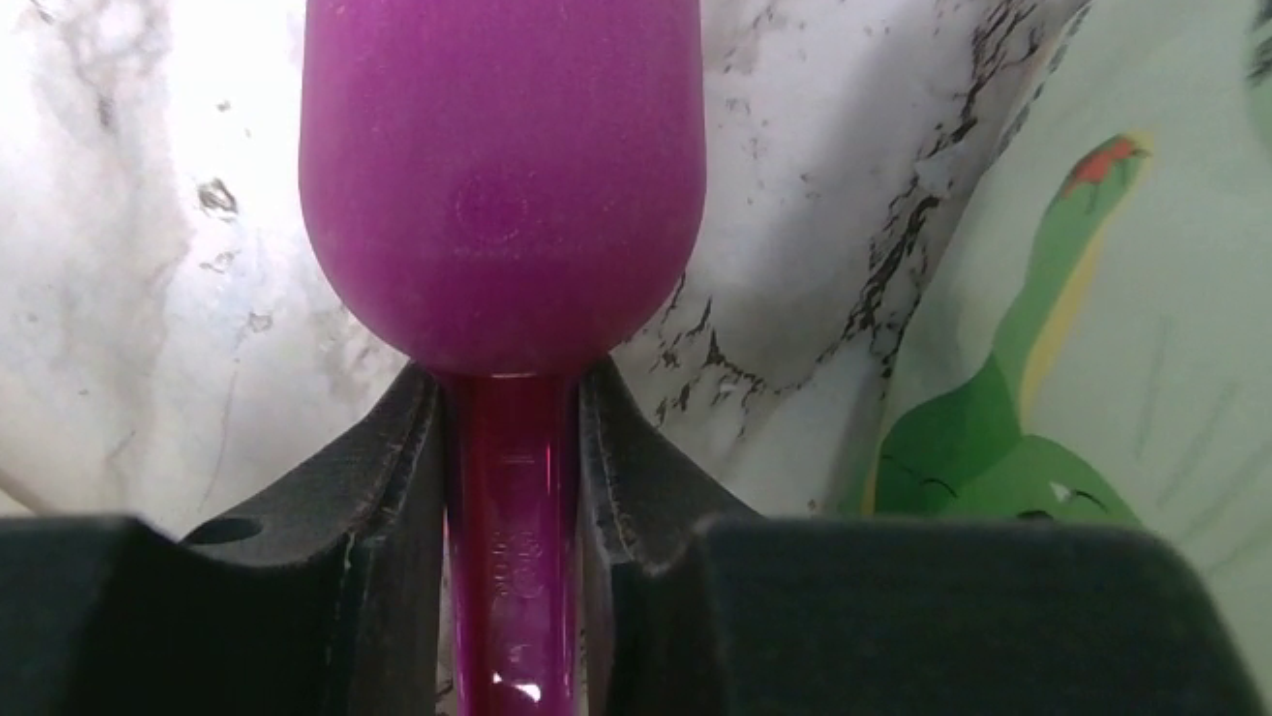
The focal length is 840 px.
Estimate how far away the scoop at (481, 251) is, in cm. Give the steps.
Physical span ≈ 5.1 cm
Edge pixels: (316, 251), (688, 251)
Span in the image = 688 - 316 = 372 px
Distance = focal length · physical span / span in the image = 840 · 5.1 / 372 = 11.5 cm
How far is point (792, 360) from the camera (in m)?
0.166
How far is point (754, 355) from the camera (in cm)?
16.6
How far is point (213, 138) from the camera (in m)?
0.154
